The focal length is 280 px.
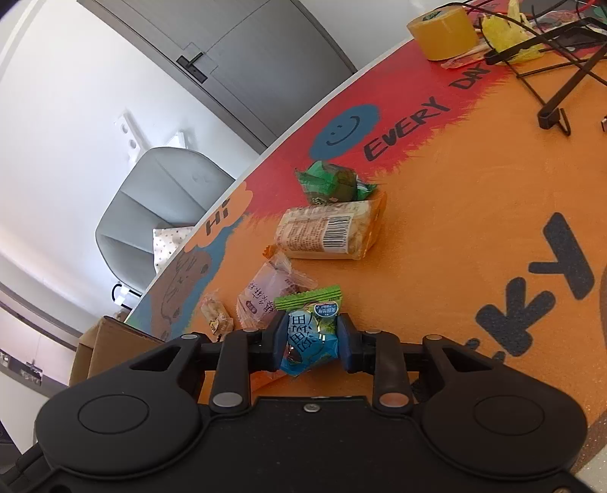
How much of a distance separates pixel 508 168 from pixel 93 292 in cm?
278.3

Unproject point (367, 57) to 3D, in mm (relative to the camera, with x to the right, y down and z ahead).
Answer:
(301, -1049, 1260)

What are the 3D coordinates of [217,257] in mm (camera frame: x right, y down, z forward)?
(-113, 9, 326)

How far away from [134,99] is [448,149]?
5.875 ft

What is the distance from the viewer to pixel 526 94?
0.15 metres

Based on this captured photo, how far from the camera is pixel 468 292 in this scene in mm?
127

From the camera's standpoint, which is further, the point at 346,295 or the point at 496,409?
the point at 346,295

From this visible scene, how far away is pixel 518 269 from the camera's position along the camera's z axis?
11.3 cm

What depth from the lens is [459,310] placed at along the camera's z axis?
126mm

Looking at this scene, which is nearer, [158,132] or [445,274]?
[445,274]

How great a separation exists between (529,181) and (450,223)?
5.9 cm

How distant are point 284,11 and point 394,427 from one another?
6.113 feet

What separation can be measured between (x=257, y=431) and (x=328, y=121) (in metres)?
0.35

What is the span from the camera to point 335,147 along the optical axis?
28.3 cm

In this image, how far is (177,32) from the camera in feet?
3.66

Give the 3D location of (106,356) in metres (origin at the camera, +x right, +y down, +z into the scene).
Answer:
(-0.175, 0.091, 0.181)

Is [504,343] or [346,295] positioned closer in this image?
[504,343]

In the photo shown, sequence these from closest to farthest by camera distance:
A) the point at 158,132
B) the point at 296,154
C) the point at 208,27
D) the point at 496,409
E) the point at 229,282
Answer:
the point at 496,409
the point at 229,282
the point at 296,154
the point at 208,27
the point at 158,132

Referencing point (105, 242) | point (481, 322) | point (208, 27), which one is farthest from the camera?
point (208, 27)

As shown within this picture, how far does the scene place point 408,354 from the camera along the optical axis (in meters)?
0.09

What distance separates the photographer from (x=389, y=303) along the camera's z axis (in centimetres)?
15.5

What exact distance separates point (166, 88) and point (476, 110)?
171.7 cm

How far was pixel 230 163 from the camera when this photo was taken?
173.3cm
